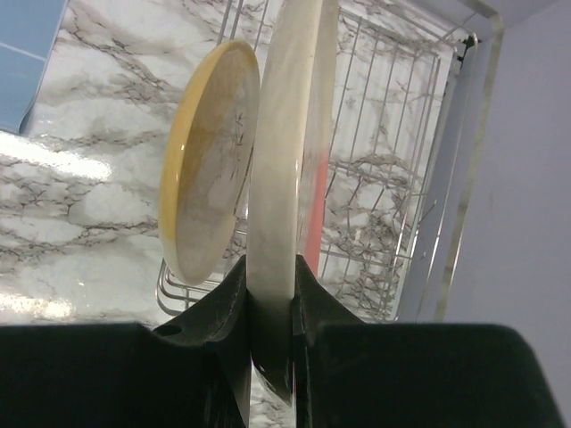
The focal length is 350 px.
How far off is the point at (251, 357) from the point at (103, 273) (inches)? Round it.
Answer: around 13 in
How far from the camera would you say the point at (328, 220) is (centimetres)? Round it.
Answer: around 46 cm
